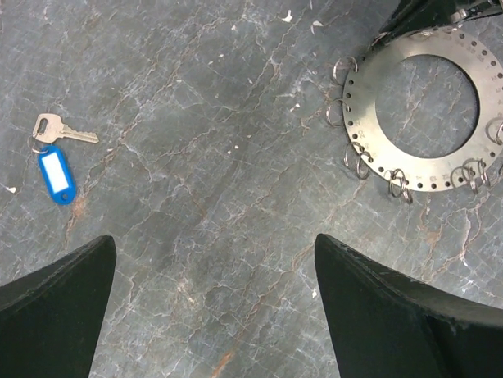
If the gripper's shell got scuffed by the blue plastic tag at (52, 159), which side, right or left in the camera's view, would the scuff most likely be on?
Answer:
left
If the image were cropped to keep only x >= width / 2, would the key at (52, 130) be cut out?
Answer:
yes
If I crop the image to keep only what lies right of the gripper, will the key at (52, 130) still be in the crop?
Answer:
no
